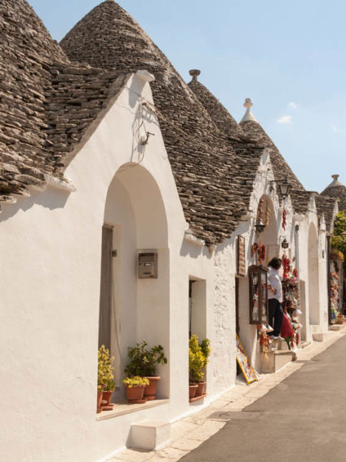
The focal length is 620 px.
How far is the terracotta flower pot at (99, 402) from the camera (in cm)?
669.5
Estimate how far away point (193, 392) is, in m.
8.984
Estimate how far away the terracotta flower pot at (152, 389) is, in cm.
791.4
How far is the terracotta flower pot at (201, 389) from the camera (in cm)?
925.8
